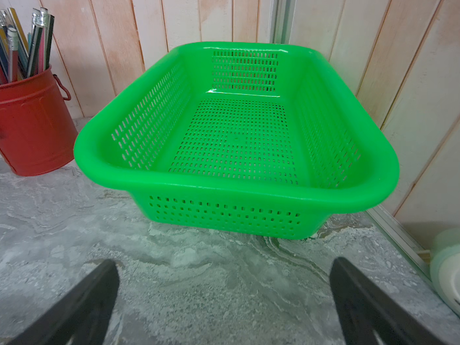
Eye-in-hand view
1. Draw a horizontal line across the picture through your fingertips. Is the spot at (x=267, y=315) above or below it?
Below
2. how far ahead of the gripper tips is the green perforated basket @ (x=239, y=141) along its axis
Approximately 252 millimetres
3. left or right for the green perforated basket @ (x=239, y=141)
Right
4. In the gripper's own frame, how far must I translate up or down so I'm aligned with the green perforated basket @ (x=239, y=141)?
Down by 61 millimetres
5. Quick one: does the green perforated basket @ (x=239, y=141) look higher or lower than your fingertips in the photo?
Higher
